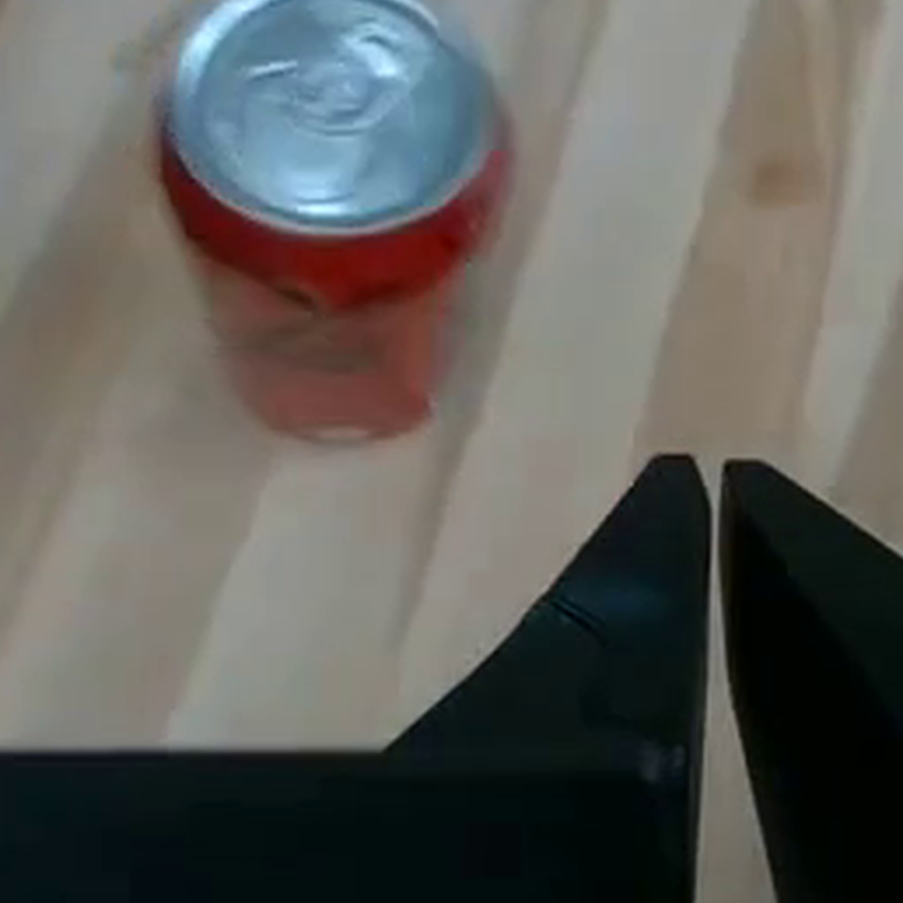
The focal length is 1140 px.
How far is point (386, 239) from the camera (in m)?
0.191
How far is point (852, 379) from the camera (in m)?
0.332
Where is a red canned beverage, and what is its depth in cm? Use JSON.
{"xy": [334, 138], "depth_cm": 19.3}
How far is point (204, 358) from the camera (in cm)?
29.8
